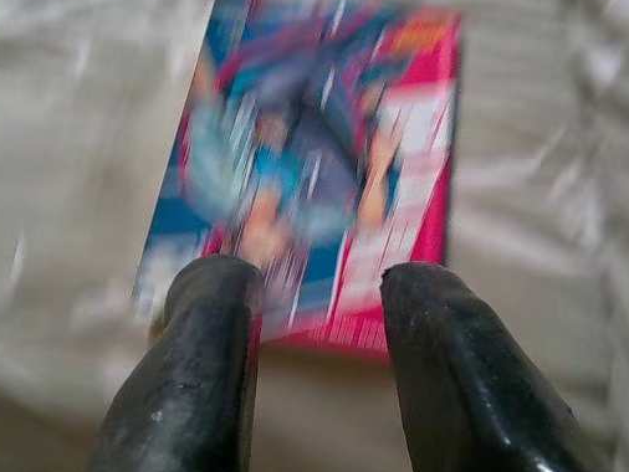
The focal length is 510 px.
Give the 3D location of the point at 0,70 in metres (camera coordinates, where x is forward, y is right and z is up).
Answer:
(0.301, -0.193, 0.102)

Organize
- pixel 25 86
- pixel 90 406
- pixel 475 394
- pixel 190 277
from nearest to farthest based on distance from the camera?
pixel 475 394
pixel 190 277
pixel 90 406
pixel 25 86

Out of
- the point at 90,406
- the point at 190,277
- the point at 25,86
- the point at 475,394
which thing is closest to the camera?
the point at 475,394

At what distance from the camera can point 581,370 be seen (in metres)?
0.240

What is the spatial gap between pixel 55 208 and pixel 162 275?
0.249 feet

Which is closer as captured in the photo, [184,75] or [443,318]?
[443,318]

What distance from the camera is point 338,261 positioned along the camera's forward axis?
25.4cm

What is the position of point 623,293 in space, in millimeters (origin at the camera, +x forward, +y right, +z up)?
(226, 140, -26)

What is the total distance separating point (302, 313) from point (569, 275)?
0.138 m

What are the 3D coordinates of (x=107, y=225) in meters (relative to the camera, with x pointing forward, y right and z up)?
(0.265, -0.113, 0.005)

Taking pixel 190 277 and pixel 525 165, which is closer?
pixel 190 277

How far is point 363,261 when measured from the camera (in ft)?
0.835

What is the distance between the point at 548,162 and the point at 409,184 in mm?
80

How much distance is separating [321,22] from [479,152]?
0.124 meters

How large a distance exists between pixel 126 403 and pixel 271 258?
0.647 feet

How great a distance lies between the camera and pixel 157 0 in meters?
0.322

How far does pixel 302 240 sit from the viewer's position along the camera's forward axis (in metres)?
0.258

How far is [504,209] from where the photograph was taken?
0.884 ft

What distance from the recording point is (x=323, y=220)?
26.1 cm

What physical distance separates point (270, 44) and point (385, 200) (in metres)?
0.119

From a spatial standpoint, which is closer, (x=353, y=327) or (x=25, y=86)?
(x=353, y=327)

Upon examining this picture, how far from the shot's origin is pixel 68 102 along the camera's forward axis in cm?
29.4

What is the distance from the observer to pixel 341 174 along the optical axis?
270mm
